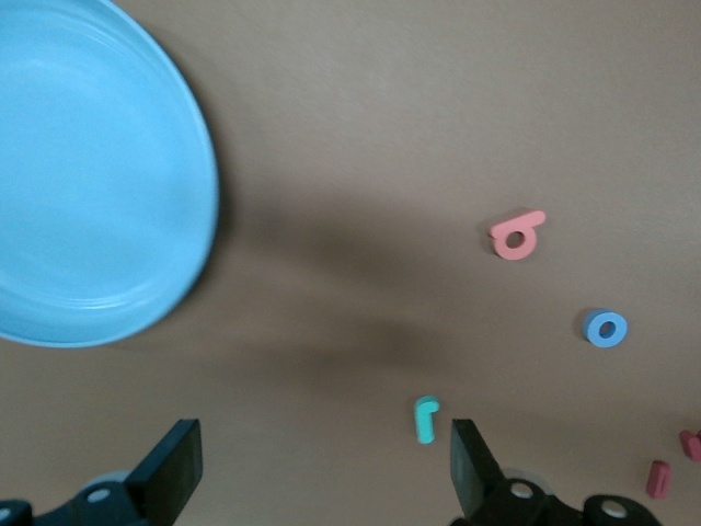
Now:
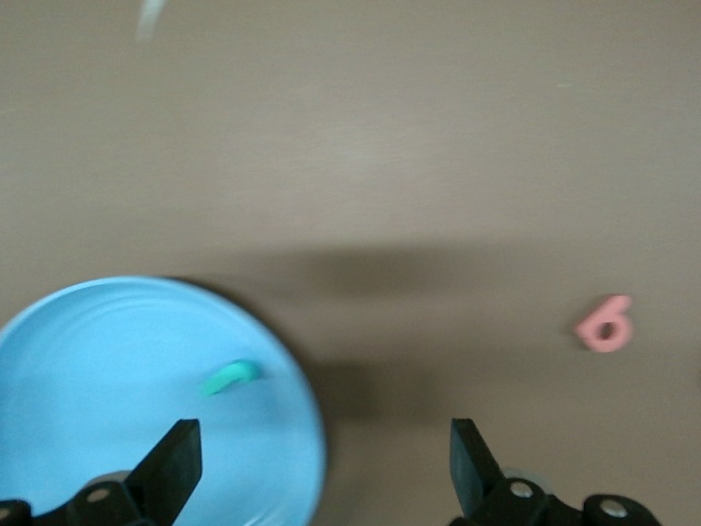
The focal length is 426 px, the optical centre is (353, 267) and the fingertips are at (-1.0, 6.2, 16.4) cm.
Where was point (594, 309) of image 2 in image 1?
[512, 217]
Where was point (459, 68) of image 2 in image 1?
out of view
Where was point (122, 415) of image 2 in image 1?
out of view
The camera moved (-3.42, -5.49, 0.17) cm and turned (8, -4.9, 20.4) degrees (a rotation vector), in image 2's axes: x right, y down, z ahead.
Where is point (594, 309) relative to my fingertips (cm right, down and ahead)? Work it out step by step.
In image 1: (512, 217)
Lens distortion: small
Corrected for the turn = (512, 217) rotated by (-8, 4.9, -20.4) degrees = (534, 215)
Shift in y = 215 − 309 = -94 px
Pixels from centre = 215 − 267 = -52 px
Depth = (focal length × move down − pixels from centre × move ahead) ÷ shift = (426 × (-5.49) − (-52) × 0.17) ÷ (-94) = (-2338.74 − (-8.84)) ÷ (-94) = -2329.9 ÷ (-94) = 24.8 cm
Right of the camera = (x − centre x) × depth ÷ focal length = (594 − 353) × 24.8 ÷ 426 = 14.0 cm
Down from the camera = (y − centre y) × depth ÷ focal length = (309 − 267) × 24.8 ÷ 426 = 2.4 cm
From the fingertips = (right, down, depth) − fingertips = (14.0, 2.4, 24.8) − (-1.0, 6.2, 16.4) = (15.0, -3.8, 8.4) cm
If I closed now, would that point be between the fingertips? no
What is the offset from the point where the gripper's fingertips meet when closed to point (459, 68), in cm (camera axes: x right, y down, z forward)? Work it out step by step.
In image 1: out of view, so can't triangulate
Estimated depth ≈ 22.9 cm
Right of the camera = (x − centre x) × depth ÷ focal length = (459 − 353) × 22.9 ÷ 426 = 5.7 cm
Down from the camera = (y − centre y) × depth ÷ focal length = (68 − 267) × 22.9 ÷ 426 = -10.7 cm
From the fingertips = (right, down, depth) − fingertips = (5.7, -10.7, 22.9) − (-1.0, 6.2, 16.4) = (6.7, -16.9, 6.5) cm
If I closed now, would that point be between the fingertips? no
